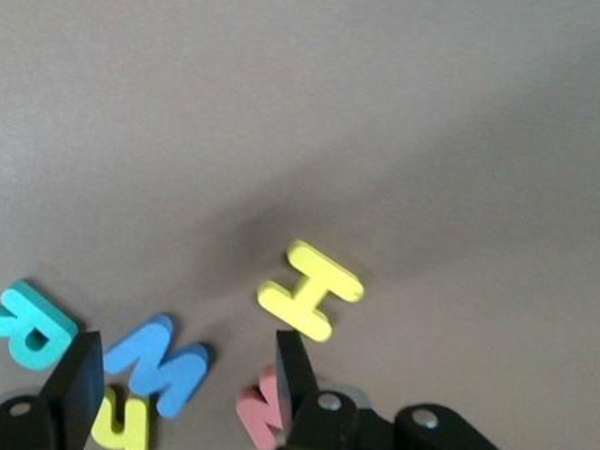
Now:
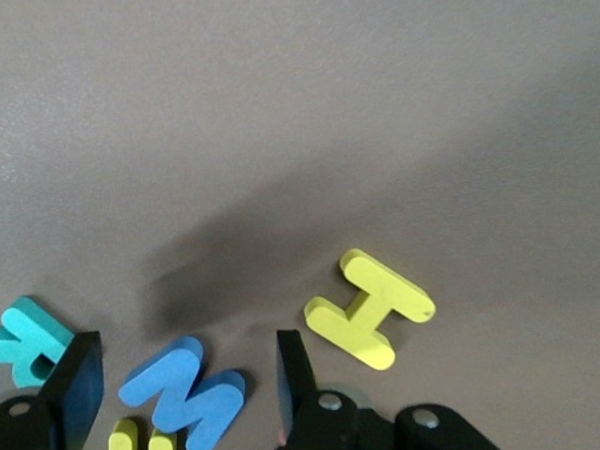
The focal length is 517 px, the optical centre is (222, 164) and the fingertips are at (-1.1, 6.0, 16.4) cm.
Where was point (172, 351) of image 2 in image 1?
[146, 325]
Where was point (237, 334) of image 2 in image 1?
[200, 311]
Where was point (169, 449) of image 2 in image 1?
[143, 411]
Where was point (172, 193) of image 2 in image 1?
[149, 193]
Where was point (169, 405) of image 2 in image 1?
[143, 372]
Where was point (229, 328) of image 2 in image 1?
[193, 305]
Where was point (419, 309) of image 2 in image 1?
[351, 290]
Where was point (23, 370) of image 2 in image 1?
[18, 343]
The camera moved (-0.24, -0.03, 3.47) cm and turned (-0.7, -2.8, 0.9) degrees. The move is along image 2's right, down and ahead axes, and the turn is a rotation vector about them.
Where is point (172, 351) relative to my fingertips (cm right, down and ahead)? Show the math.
Match in image 1: (146, 325)
Lens distortion: small
With the camera's turn undone = (146, 325) rotated by (0.7, 2.8, -0.9) degrees = (174, 318)
Disparity in y = 318 - 351 = -33 px
Pixels from centre = 318 - 164 = 154 px
Depth = (focal length * move down - pixels from centre * move ahead) / disparity = (517 * (-0.03) - 154 * 3.47) / (-33) = (-15.51 - 534.38) / (-33) = -549.89 / (-33) = 16.7 cm
Right of the camera = (x - centre x) * depth / focal length = (172 - 222) * 16.7 / 517 = -1.6 cm
Down from the camera = (y - centre y) * depth / focal length = (351 - 164) * 16.7 / 517 = 6.0 cm
Offset = (right, down, depth) - fingertips = (-1.6, 6.0, 16.7) - (-1.1, 6.0, 16.4) = (-0.5, 0.0, 0.3) cm
Between the fingers? yes
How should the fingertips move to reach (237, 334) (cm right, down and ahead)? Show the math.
Match in image 1: (200, 311)
Lens distortion: small
With the camera's turn undone = (200, 311) rotated by (0.7, 2.8, -0.9) degrees = (228, 304)
Disparity in y = 304 - 334 = -30 px
Pixels from centre = 304 - 164 = 140 px
Depth = (focal length * move down - pixels from centre * move ahead) / disparity = (517 * (-0.03) - 140 * 3.47) / (-30) = (-15.51 - 485.8) / (-30) = -501.31 / (-30) = 16.7 cm
Right of the camera = (x - centre x) * depth / focal length = (237 - 222) * 16.7 / 517 = 0.5 cm
Down from the camera = (y - centre y) * depth / focal length = (334 - 164) * 16.7 / 517 = 5.5 cm
Offset = (right, down, depth) - fingertips = (0.5, 5.5, 16.7) - (-1.1, 6.0, 16.4) = (1.6, -0.5, 0.3) cm
Between the fingers? yes
